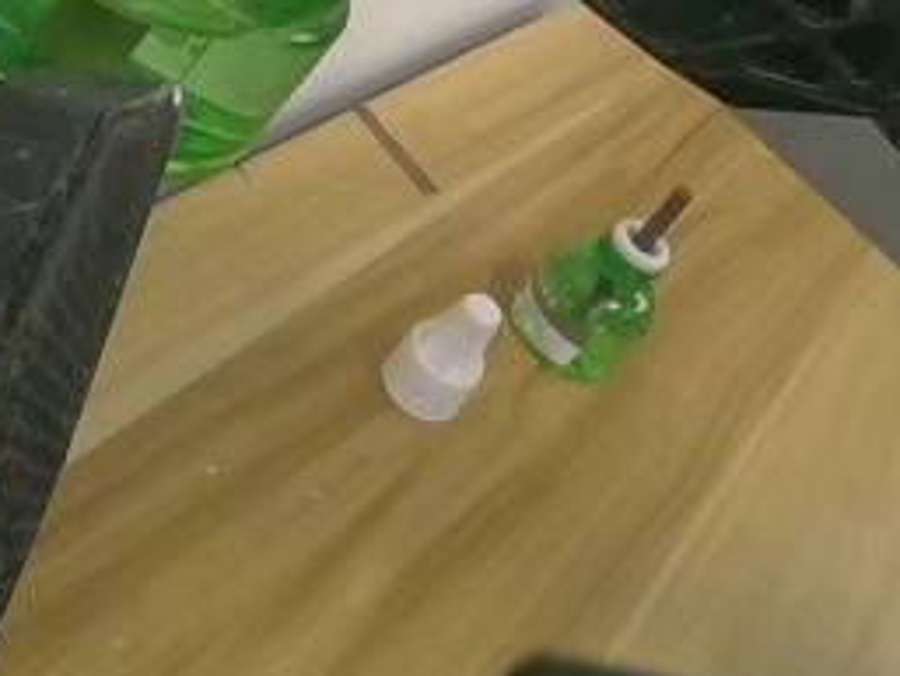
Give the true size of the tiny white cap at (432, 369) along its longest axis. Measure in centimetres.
I'd put the tiny white cap at (432, 369) at 4.2 centimetres.
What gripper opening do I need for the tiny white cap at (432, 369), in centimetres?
Just about 2.5 centimetres.
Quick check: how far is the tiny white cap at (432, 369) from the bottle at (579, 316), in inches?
About 2.6 inches.
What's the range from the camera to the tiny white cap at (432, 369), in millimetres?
Roughly 401 millimetres from the viewpoint.
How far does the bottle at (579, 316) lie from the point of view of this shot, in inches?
I'd estimate 17.7 inches.
